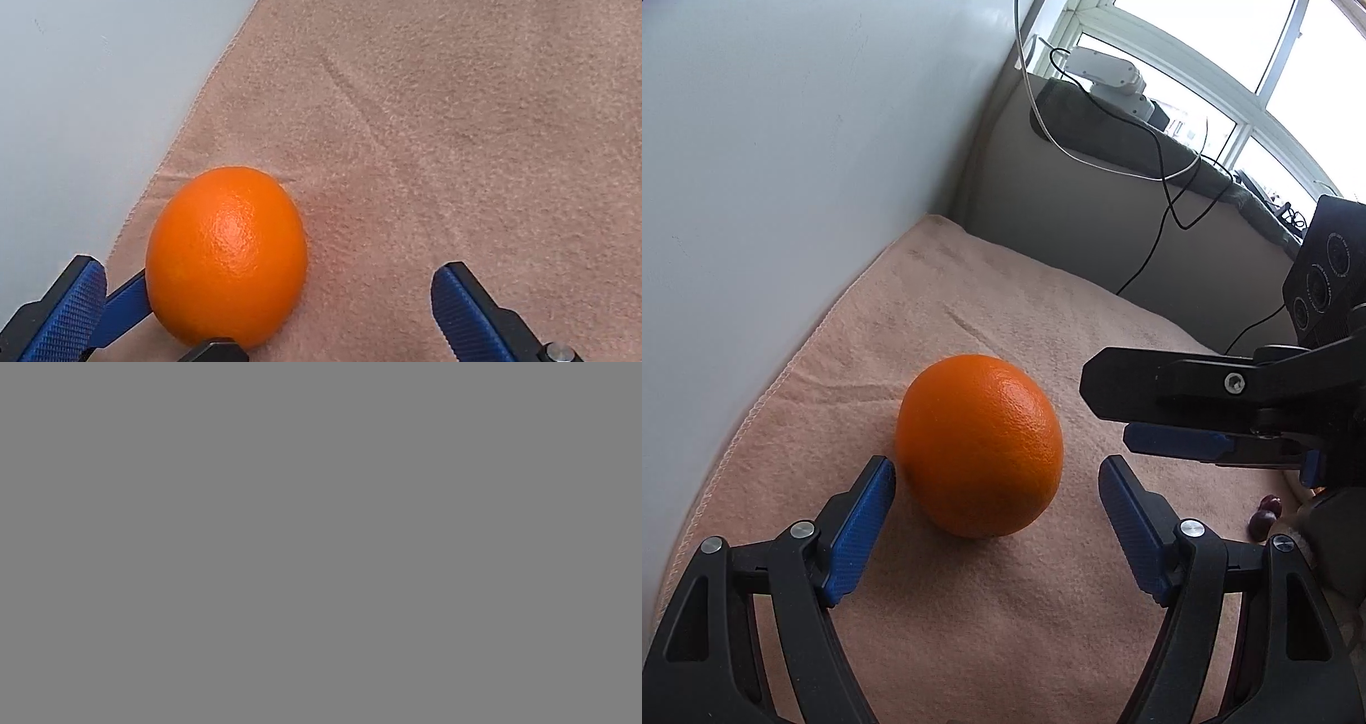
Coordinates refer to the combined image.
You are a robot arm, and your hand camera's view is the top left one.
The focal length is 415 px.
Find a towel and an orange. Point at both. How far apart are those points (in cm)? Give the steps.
Towel: at (532, 93), depth ≈ 13.1 cm
Orange: at (227, 275), depth ≈ 13.5 cm
Difference in the image plane ≈ 12.9 cm
Depth difference = 13.5 - 13.1 = 0.4 cm
Straight-line distance = √(difference in the image plane² + depth difference²) = √(12.9² + 0.4²) = 12.9 cm
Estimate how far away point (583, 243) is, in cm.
10.2
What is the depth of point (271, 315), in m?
0.143
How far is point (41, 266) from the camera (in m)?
0.212
